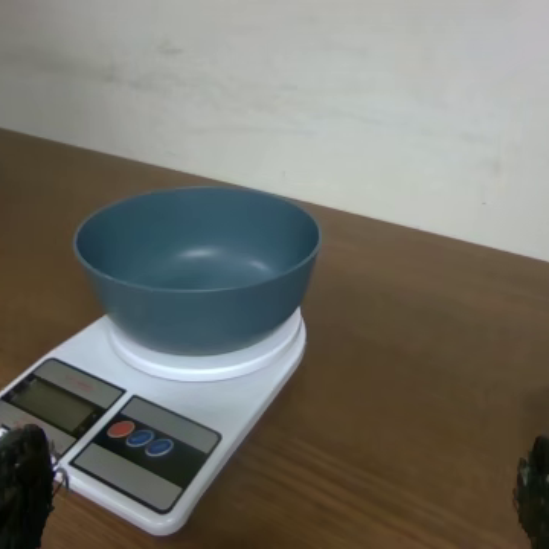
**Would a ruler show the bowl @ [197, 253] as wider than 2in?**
yes

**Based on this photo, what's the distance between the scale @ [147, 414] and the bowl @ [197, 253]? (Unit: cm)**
15.8cm

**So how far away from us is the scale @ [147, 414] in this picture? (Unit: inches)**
12.0in

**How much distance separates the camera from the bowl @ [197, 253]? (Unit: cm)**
42.4cm

